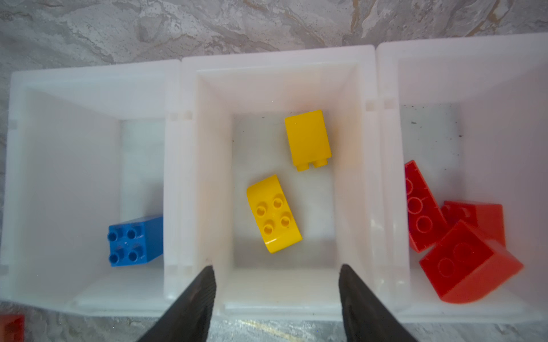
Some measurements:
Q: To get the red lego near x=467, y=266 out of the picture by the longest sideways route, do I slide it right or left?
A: Left
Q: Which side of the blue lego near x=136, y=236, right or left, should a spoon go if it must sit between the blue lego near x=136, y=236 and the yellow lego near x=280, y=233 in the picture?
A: Right
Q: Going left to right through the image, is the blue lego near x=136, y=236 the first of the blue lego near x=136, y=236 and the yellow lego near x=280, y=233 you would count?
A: Yes
